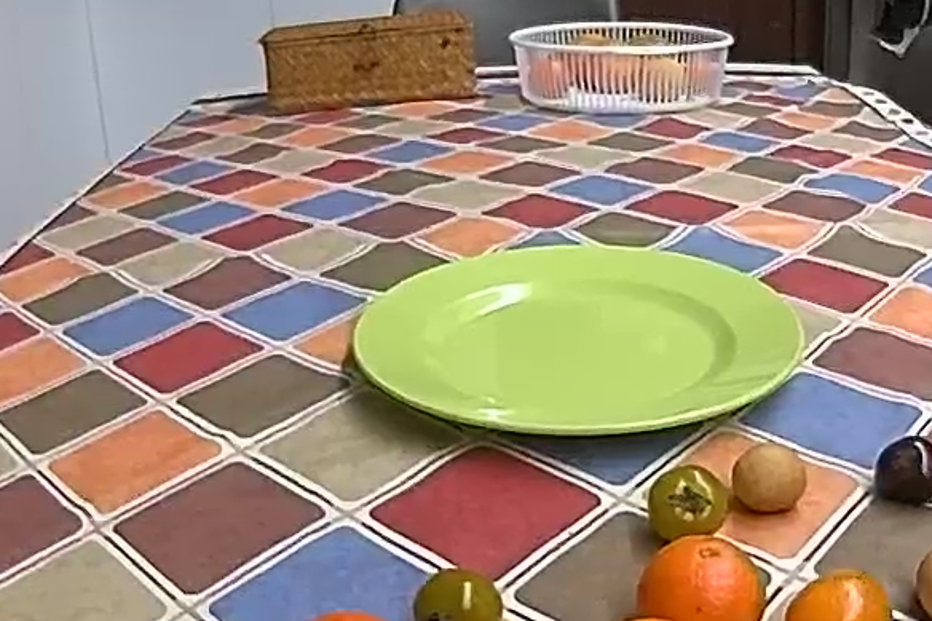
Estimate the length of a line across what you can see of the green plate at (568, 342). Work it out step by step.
Actual span: about 21.6 cm
Edge pixels: (353, 340), (801, 340)
Span in pixels = 801 - 353 = 448 px
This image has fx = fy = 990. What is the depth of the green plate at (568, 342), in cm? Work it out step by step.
Distance = focal length * actual span / span in pixels = 990 * 21.6 / 448 = 47.7 cm
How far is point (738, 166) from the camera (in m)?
0.815
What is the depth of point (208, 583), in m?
0.341
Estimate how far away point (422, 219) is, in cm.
69.9
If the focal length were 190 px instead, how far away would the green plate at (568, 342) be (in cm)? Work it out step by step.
Distance = focal length * actual span / span in pixels = 190 * 21.6 / 448 = 9.2 cm
